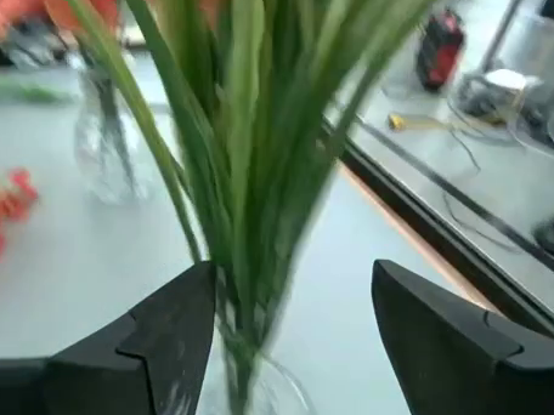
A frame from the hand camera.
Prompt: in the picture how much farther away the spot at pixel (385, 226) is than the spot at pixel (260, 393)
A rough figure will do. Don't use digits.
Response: One hundred forty-six millimetres.

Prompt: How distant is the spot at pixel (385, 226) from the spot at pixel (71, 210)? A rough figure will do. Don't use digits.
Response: Three hundred seven millimetres.

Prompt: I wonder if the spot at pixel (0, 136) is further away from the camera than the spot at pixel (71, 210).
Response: Yes.

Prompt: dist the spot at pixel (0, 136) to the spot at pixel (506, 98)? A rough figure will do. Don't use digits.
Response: Three thousand forty-seven millimetres.

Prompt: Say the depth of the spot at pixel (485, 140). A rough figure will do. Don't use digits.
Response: Two thousand four hundred thirty-four millimetres.

